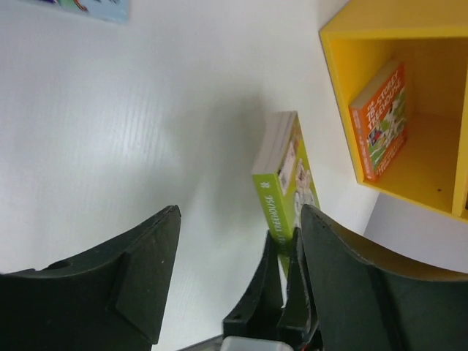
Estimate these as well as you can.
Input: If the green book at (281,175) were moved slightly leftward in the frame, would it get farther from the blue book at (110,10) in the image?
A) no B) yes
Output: A
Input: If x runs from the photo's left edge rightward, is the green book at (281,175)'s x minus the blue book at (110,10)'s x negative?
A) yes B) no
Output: B
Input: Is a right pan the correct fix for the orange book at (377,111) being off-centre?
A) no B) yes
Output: B
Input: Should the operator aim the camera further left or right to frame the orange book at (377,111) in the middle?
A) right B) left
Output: A
